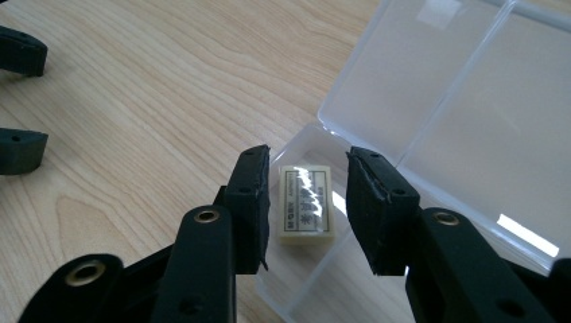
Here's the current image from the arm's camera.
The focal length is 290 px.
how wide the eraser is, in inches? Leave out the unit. 0.9
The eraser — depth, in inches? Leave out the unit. 4.7
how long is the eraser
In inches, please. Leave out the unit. 1.3
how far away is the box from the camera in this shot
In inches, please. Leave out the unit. 4.6
